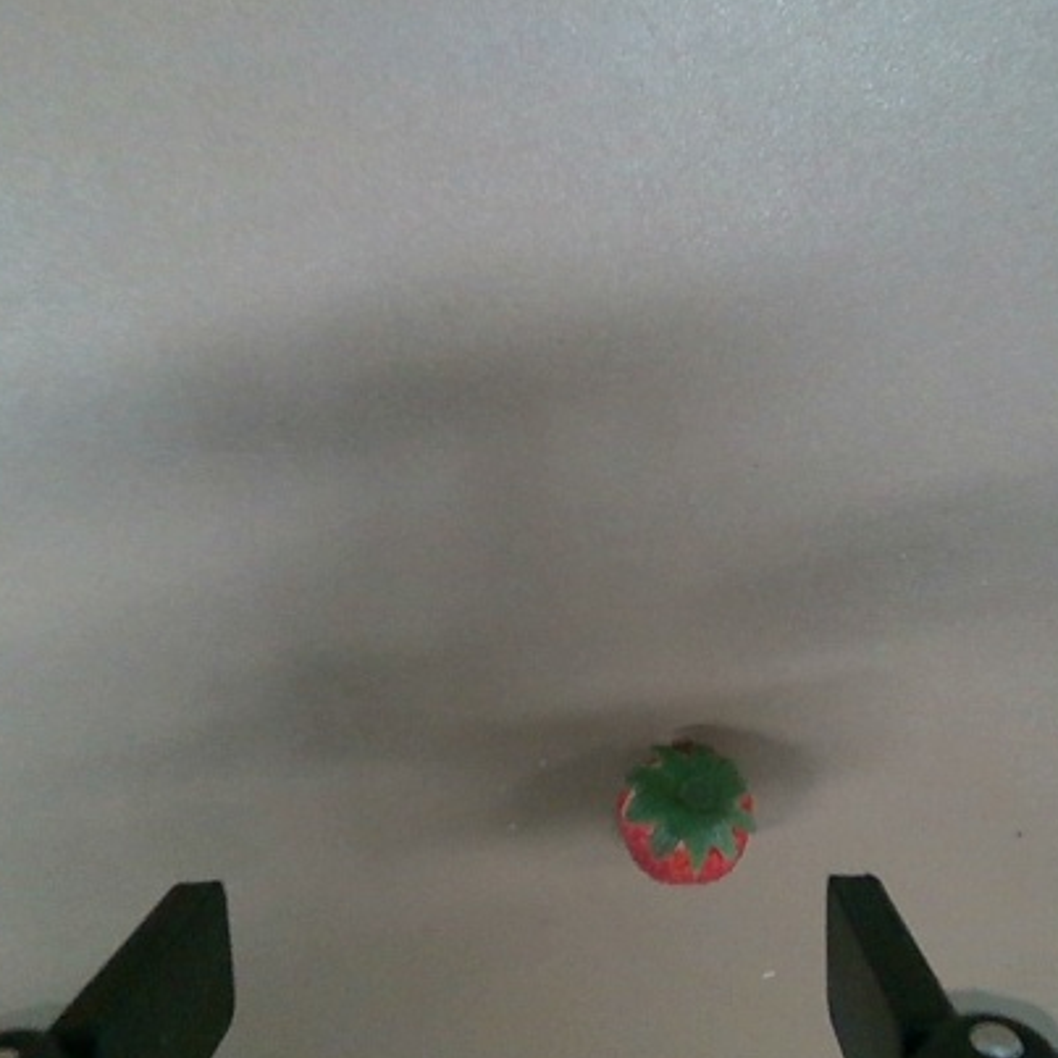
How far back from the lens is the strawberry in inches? Around 10 inches
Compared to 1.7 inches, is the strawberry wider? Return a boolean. False
